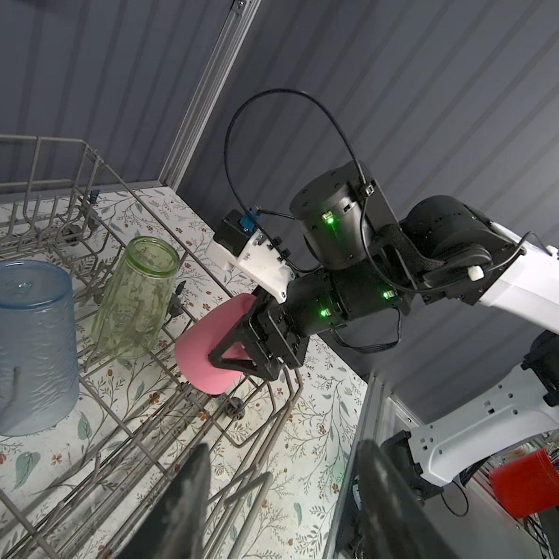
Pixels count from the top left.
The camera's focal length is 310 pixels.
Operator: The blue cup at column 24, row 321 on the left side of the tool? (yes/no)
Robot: Yes
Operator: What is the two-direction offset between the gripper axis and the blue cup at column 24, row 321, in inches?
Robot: Left: 8.2 in / down: 2.1 in
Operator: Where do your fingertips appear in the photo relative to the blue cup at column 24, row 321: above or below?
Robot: Below
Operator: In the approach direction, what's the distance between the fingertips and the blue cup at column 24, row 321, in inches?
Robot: 5.8 in
